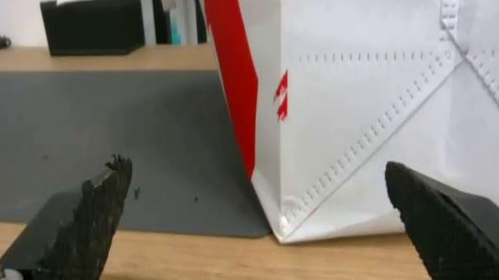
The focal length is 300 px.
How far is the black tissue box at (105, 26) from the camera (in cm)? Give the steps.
Real span: about 22.6 cm
Opposite edges: (45, 30), (142, 24)
Span in pixels = sqrt((142 - 45)^2 + (30 - 24)^2) = 97 px
Distance = focal length * real span / span in pixels = 300 * 22.6 / 97 = 69.9 cm
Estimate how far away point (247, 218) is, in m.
0.269
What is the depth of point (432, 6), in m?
0.201
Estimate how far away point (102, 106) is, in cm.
46.8
